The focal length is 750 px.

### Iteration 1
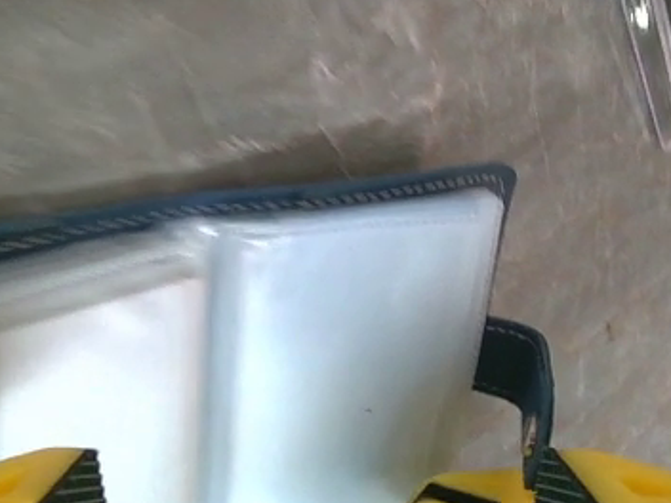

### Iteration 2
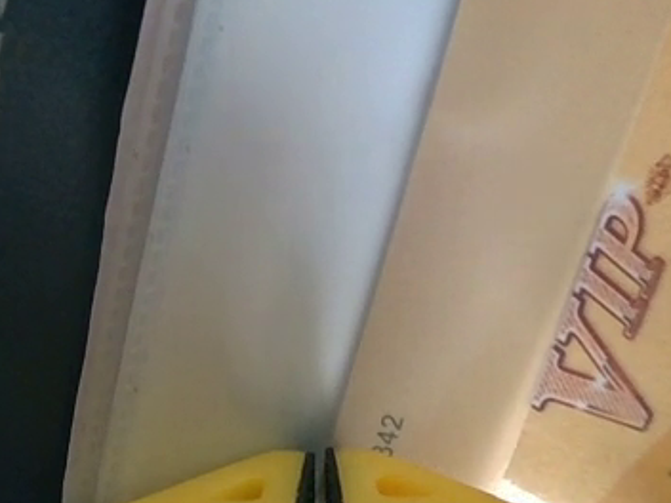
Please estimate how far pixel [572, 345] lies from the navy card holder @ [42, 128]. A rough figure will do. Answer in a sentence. My estimate is 6 cm.
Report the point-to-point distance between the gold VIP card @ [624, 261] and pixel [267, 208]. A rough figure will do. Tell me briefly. Roughly 4 cm in a straight line.
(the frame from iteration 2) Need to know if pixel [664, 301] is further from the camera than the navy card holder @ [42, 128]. Yes
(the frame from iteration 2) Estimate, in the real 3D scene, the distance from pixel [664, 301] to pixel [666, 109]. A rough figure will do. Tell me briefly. Around 2 cm, point to point.
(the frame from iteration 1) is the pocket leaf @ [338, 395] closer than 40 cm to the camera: Yes
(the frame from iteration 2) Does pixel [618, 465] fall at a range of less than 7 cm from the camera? No
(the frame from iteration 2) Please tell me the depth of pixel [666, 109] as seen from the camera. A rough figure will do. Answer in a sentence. It's roughly 8 cm from the lens.
